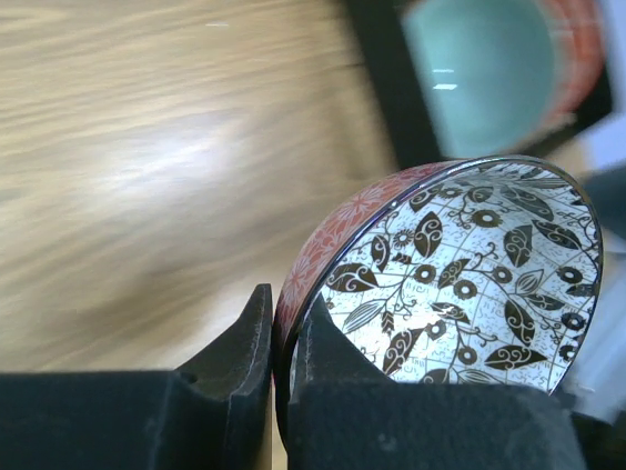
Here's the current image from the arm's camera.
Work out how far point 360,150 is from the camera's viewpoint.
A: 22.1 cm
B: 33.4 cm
B
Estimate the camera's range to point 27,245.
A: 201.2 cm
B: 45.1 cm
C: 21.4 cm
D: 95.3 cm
C
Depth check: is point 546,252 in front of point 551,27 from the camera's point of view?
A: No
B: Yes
B
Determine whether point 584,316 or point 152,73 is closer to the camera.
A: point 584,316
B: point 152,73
A
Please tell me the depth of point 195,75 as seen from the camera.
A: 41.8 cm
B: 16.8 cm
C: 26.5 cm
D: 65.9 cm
C
